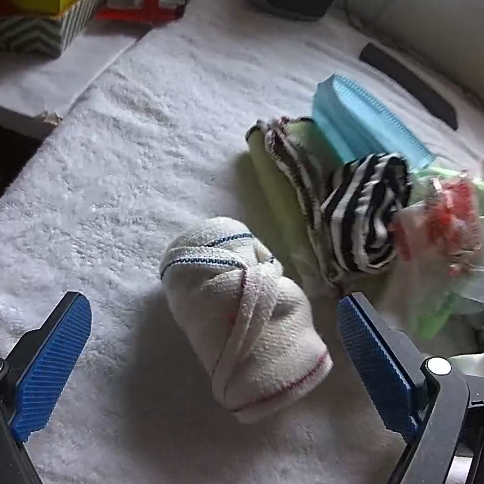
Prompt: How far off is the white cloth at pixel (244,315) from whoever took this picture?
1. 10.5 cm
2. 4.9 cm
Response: 1.

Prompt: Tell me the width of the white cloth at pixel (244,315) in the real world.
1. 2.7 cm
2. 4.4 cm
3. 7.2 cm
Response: 2.

